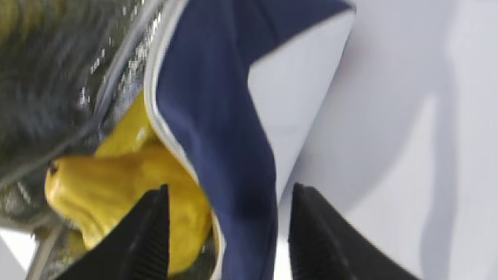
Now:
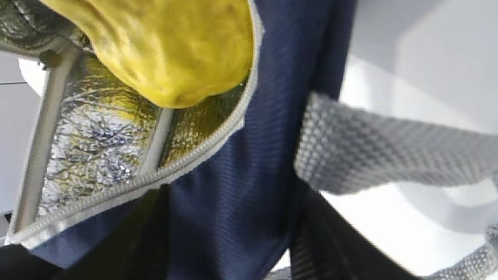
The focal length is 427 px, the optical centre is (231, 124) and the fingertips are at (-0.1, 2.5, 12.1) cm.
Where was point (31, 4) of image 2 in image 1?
[31, 185]
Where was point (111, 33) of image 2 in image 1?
[99, 229]
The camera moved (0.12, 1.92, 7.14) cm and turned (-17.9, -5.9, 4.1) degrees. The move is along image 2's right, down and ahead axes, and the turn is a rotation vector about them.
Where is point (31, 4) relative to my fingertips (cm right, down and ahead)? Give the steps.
Match in image 1: (31, 185)
Lens distortion: small
Without the rotation = (31, 185) rotated by (17.9, 5.9, -4.1) degrees = (82, 63)
Shift in y = 63 - 4 = 59 px
Pixels from centre = 63 - 124 = -61 px
Depth = (focal length * move down - pixels from centre * move ahead) / shift = (427 * 1.92 - (-61) * 7.14) / 59 = (819.84 - (-435.54)) / 59 = 1255.38 / 59 = 21.3 cm
Right of the camera ≈ -9.9 cm
Down from the camera ≈ -5.9 cm
From the fingertips = (right, down, depth) - fingertips = (-9.9, -5.9, 21.3) - (-0.1, 2.5, 12.1) = (-9.8, -8.4, 9.2) cm
Between the fingers? no
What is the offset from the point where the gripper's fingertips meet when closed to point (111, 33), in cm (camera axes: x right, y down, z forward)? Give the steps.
Match in image 1: (99, 229)
Lens distortion: small
Without the rotation = (99, 229) rotated by (17.9, 5.9, -4.1) degrees = (152, 100)
Shift in y = 100 - 33 = 67 px
Pixels from centre = 100 - 124 = -24 px
Depth = (focal length * move down - pixels from centre * move ahead) / shift = (427 * 1.92 - (-24) * 7.14) / 67 = (819.84 - (-171.36)) / 67 = 991.2 / 67 = 14.8 cm
Right of the camera = (x - centre x) * depth / focal length = (111 - 231) * 14.8 / 427 = -4.2 cm
Down from the camera = (y - centre y) * depth / focal length = (33 - 124) * 14.8 / 427 = -3.2 cm
From the fingertips = (right, down, depth) - fingertips = (-4.2, -3.2, 14.8) - (-0.1, 2.5, 12.1) = (-4.1, -5.7, 2.7) cm
Between the fingers? no
